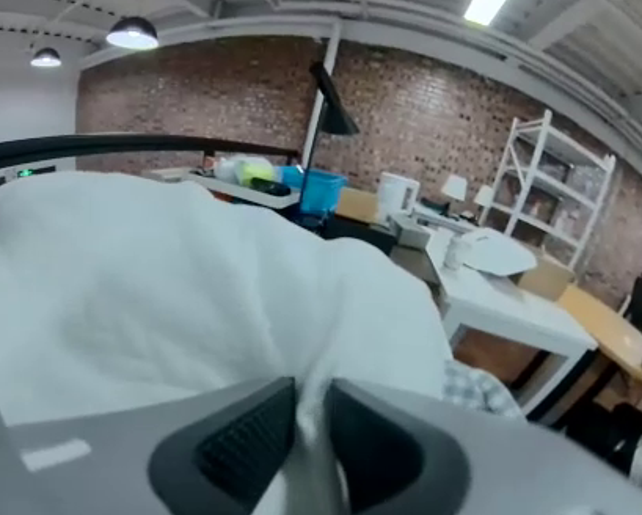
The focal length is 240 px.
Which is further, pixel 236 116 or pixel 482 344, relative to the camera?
pixel 236 116

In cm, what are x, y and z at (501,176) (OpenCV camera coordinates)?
(199.8, -90.6, 221.7)

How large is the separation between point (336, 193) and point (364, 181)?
1.812 m

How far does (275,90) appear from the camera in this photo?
8.446 ft

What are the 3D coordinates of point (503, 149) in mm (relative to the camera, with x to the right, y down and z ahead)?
(2049, -1221, 2188)

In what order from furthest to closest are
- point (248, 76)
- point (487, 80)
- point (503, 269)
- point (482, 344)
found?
point (248, 76) > point (487, 80) > point (482, 344) > point (503, 269)

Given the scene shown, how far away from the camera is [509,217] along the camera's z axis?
7.795 ft

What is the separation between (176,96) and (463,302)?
14.127ft

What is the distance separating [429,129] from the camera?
234.1 centimetres

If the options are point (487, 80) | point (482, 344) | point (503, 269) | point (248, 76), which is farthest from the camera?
point (248, 76)

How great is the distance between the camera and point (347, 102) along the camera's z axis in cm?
245.2

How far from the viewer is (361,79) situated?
2320 mm

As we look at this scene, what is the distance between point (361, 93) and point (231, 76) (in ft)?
5.744

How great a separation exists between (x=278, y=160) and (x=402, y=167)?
4.960 ft

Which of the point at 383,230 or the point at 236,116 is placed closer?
the point at 383,230

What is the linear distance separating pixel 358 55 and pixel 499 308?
2.944m

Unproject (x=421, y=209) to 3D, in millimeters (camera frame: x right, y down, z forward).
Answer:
(906, -435, 2044)

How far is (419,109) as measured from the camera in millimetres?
2290

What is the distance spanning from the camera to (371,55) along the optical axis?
219.5 centimetres

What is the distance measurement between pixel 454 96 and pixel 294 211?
8.433 ft

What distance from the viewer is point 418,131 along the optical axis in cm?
237.9

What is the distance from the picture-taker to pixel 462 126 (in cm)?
223.4

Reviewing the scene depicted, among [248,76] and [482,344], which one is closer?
[482,344]
